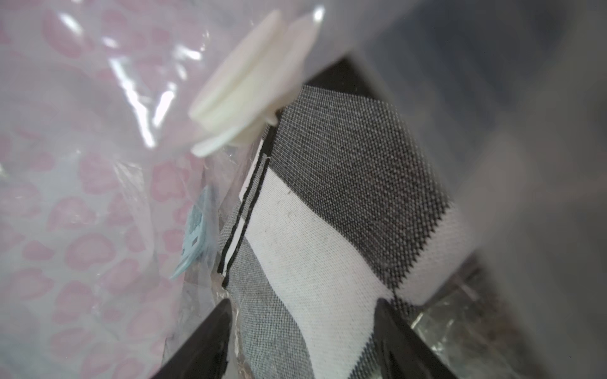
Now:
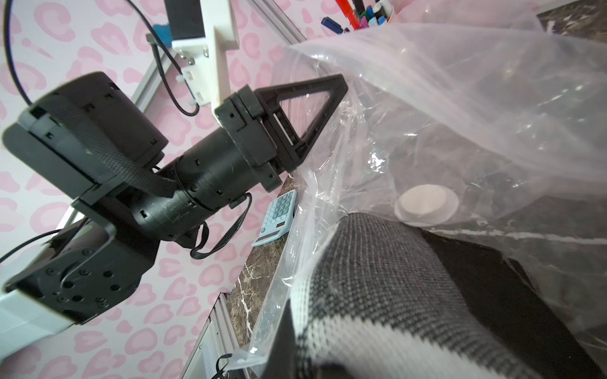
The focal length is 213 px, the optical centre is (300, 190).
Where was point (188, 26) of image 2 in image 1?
moved
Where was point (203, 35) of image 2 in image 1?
out of view
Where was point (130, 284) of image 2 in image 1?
moved
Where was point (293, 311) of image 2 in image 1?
moved
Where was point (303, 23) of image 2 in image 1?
out of view
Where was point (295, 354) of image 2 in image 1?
on the gripper
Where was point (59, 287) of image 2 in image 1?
moved
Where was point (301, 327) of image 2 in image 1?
moved
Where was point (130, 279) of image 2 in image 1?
moved
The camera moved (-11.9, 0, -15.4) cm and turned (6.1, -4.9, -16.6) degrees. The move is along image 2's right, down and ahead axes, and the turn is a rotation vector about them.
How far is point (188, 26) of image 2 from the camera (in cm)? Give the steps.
In image 1: it moved, so can't triangulate
Depth by eye: about 15.6 cm
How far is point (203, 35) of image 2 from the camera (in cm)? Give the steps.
In image 1: out of view, so can't triangulate
Depth by eye: about 15.8 cm
